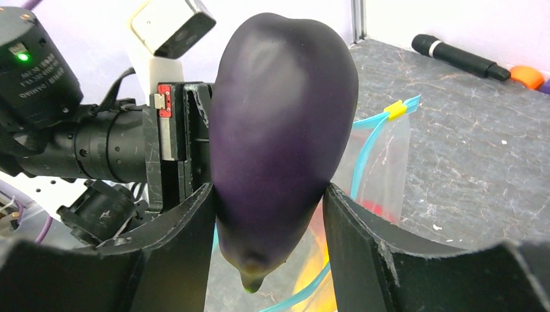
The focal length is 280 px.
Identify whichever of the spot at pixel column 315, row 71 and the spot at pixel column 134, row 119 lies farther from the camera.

spot at pixel column 134, row 119

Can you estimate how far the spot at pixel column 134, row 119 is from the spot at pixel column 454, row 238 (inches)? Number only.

15.9

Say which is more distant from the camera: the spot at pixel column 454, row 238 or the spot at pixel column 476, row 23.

spot at pixel column 476, row 23

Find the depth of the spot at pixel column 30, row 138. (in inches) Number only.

7.6

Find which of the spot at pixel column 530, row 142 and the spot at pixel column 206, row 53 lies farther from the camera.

spot at pixel column 206, row 53

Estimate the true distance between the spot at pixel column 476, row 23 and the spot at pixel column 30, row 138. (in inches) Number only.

29.4

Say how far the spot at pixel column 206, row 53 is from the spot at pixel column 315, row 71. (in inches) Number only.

24.9

